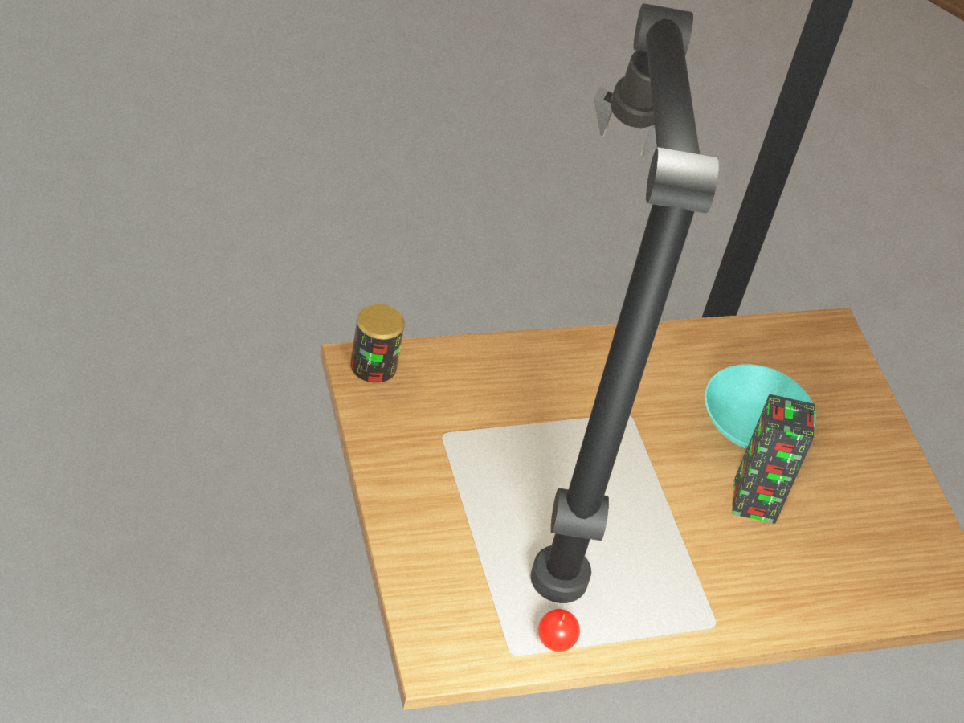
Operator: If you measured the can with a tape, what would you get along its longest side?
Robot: about 0.13 m
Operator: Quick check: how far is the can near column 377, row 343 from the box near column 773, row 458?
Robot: about 0.62 m
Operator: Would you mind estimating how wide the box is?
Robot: about 0.08 m
